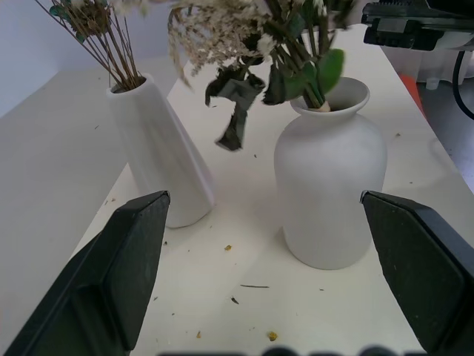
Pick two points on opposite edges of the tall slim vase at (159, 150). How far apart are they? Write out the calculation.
Physical size ≈ 5.9 cm
Opposite edges: (131, 167), (188, 134)
Apparent size = √((188 - 131)² + (167 - 134)²) = 66 px
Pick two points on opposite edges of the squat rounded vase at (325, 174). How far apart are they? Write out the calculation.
Physical size ≈ 7.1 cm
Opposite edges: (276, 180), (386, 168)
Apparent size = √((386 - 276)² + (180 - 168)²) = 111 px
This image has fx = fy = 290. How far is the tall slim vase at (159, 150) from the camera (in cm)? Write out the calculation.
Distance = focal length · physical size / apparent size = 290 · 5.9 / 66 = 25.9 cm
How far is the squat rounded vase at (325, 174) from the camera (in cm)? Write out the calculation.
Distance = focal length · physical size / apparent size = 290 · 7.1 / 111 = 18.5 cm
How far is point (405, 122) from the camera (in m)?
0.35
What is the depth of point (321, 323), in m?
0.21
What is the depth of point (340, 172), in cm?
17.6
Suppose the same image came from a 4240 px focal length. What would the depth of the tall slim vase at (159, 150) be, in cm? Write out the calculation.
Distance = focal length · physical size / apparent size = 4240 · 5.9 / 66 = 379.0 cm
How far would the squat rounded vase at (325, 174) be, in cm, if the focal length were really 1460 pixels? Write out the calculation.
Distance = focal length · physical size / apparent size = 1460 · 7.1 / 111 = 93.4 cm
